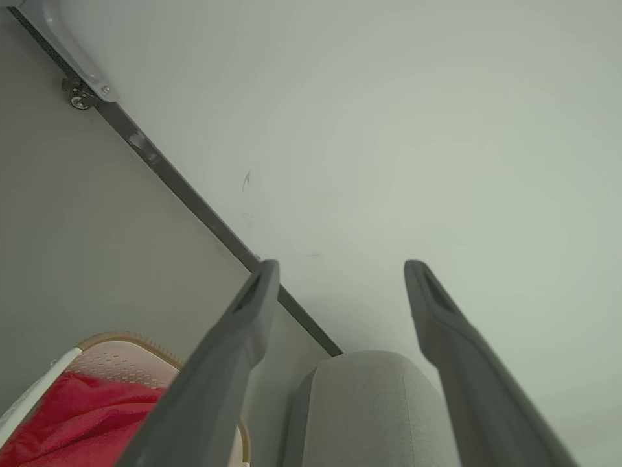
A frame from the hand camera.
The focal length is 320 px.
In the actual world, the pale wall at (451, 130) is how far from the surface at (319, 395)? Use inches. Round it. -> 27 in
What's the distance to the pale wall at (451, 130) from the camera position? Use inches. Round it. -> 27 in
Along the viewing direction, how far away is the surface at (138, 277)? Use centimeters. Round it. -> 66 cm
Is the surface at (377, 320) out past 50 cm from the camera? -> Yes
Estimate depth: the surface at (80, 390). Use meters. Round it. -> 0.41 m
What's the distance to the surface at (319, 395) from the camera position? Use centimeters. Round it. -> 74 cm
